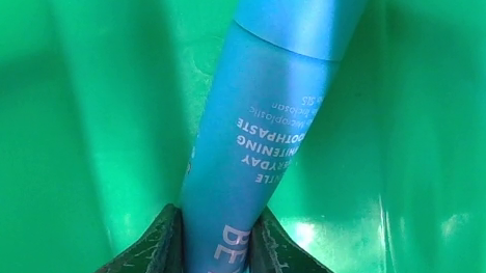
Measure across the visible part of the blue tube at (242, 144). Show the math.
True span ≈ 2.5 cm
Opposite edges: (198, 126), (288, 164)
Apparent span = √((288 − 198)² + (164 − 126)²) = 98 px
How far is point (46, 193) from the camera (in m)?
0.14
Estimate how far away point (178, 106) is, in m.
0.14
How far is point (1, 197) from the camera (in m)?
0.12
